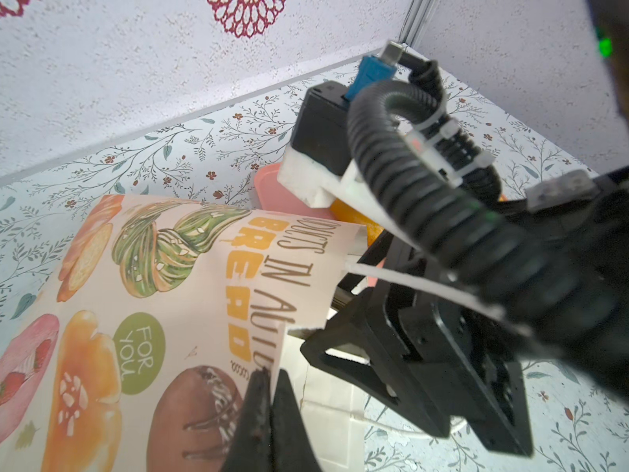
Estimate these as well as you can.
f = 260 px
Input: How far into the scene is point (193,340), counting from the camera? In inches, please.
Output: 4.7
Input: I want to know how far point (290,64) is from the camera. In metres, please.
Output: 0.590
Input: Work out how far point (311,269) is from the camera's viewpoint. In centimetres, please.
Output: 11.7
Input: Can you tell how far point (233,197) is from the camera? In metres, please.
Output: 0.401
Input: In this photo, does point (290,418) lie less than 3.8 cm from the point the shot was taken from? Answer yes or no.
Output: no
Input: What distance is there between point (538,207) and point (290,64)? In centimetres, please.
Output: 61.0
